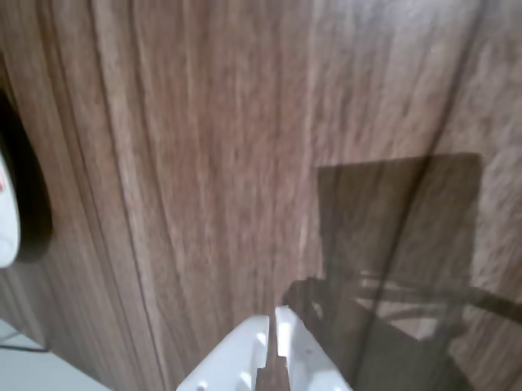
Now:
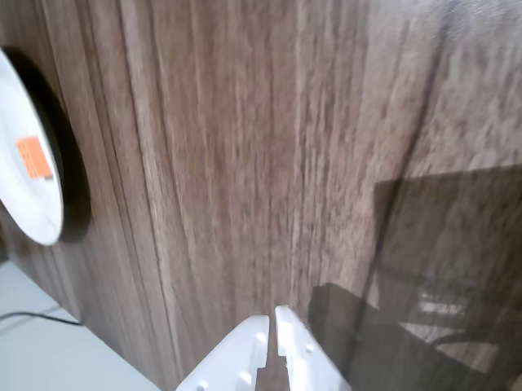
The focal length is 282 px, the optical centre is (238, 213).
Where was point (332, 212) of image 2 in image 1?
[344, 214]
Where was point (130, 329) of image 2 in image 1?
[104, 351]
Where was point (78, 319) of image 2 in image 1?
[42, 345]
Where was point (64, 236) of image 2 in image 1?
[21, 256]
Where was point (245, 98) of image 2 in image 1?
[245, 94]
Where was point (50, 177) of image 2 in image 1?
[2, 189]
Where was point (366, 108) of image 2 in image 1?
[386, 105]
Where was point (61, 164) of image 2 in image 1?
[13, 171]
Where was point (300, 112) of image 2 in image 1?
[311, 109]
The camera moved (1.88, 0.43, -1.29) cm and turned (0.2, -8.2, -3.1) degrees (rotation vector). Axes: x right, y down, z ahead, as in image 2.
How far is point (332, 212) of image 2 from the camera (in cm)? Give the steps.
Match in image 1: (344, 214)
Lens distortion: small
With the camera's turn undone = (344, 214) rotated by (-0.2, 8.2, 3.1) degrees = (393, 222)
Shift in x = 393 - 332 = 61 px
Pixels from centre = 393 - 238 = 155 px
Depth = (focal length * move right - pixels from centre * move ahead) / shift = (282 * 1.88 - 155 * (-1.29)) / 61 = (530.16 - (-199.95)) / 61 = 730.11 / 61 = 12.0 cm
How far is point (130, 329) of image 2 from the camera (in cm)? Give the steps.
Match in image 1: (104, 351)
Lens distortion: small
With the camera's turn undone = (104, 351) rotated by (-0.2, 8.2, 3.1) degrees = (144, 338)
Shift in x = 144 - 130 = 14 px
Pixels from centre = 144 - 238 = -94 px
Depth = (focal length * move right - pixels from centre * move ahead) / shift = (282 * 1.88 - (-94) * (-1.29)) / 14 = (530.16 - 121.26) / 14 = 408.9 / 14 = 29.2 cm
